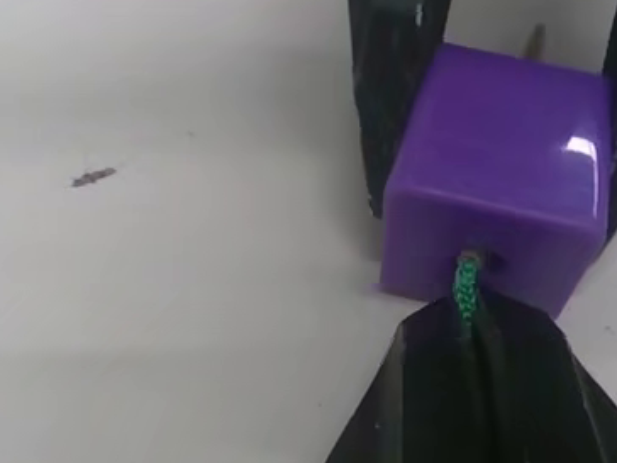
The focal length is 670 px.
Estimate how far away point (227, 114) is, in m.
0.128
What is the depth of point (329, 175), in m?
0.121
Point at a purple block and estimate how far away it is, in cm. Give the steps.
Position in the image: (502, 163)
Endpoints: (394, 167), (607, 194)
Size in the image = sqrt((607 - 394)^2 + (194 - 167)^2) = 215 px
True size: about 3.0 cm
Distance from the camera = focal length * true size / size in the image = 670 * 3.0 / 215 = 9.3 cm
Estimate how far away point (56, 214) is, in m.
0.117
